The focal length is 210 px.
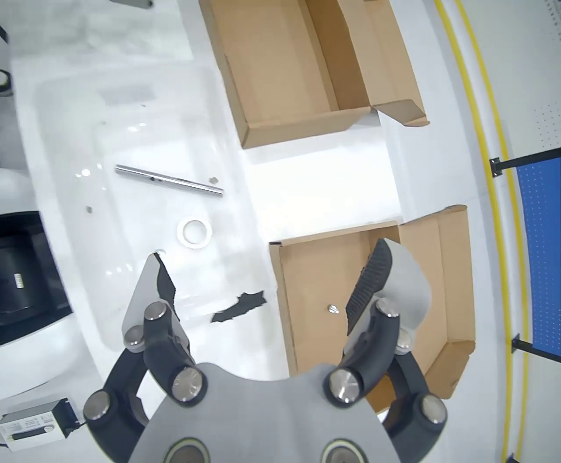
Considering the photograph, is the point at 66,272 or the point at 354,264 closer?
the point at 66,272

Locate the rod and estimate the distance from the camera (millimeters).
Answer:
[168,179], 311 millimeters

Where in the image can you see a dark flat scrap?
(239, 307)

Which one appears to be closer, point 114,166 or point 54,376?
point 114,166

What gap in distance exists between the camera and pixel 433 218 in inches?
17.65

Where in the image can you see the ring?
(193, 232)

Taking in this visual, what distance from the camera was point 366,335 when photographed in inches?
2.89

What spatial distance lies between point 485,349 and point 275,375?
187.7 centimetres

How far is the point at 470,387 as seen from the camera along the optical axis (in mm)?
1357

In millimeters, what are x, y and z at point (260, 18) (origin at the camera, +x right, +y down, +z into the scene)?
(-28, -405, 364)

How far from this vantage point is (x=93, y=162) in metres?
0.288

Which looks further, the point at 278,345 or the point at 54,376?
the point at 54,376

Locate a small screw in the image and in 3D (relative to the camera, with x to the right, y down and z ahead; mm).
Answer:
[333,309], at (107, 141, 392)

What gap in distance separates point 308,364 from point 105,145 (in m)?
0.483

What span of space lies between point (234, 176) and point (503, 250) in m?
1.957

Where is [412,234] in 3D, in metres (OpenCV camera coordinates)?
(0.256, 0.002, 0.389)

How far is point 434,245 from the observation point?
0.452 meters

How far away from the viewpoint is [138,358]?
0.079 meters

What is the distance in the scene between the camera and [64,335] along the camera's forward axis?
19.37 inches

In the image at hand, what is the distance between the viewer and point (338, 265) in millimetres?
393

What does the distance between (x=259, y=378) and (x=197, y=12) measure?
64.3 cm
